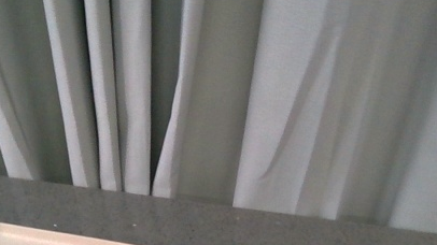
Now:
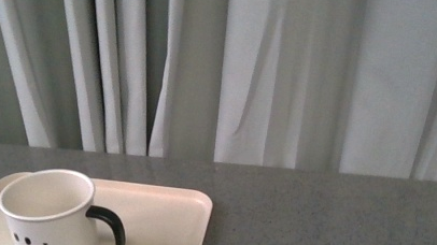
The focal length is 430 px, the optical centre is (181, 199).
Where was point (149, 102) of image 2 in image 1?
[154, 133]
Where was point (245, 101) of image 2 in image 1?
[280, 140]
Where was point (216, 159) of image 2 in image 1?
[237, 204]
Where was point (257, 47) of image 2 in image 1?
[301, 76]
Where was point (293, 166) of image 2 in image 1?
[333, 216]
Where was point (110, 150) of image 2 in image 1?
[105, 187]
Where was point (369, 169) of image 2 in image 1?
[431, 225]
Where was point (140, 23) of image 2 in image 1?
[144, 36]
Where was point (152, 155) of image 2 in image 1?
[157, 195]
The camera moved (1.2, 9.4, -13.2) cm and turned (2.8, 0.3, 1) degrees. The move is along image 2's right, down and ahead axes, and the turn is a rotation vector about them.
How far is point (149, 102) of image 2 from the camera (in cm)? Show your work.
Same point in image 1: (154, 133)
Lens distortion: small
Without the rotation = (154, 133) rotated by (-2.8, -0.3, -1) degrees = (151, 155)
Disparity in y = 155 − 102 = 53 px
Pixels from centre = 155 − 199 = -44 px
Depth = (focal length × move down − pixels from centre × move ahead) ÷ disparity = (430 × 9.4 − (-44) × (-13.2)) ÷ 53 = (4042 − 580.8) ÷ 53 = 3461.2 ÷ 53 = 65.3 cm
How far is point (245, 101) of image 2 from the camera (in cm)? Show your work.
Same point in image 1: (280, 140)
Lens distortion: small
Without the rotation = (280, 140) rotated by (-2.8, -0.3, -1) degrees = (276, 160)
Disparity in y = 160 − 101 = 59 px
Pixels from centre = 160 − 199 = -39 px
Depth = (focal length × move down − pixels from centre × move ahead) ÷ disparity = (430 × 9.4 − (-39) × (-13.2)) ÷ 59 = (4042 − 514.8) ÷ 59 = 3527.2 ÷ 59 = 59.8 cm
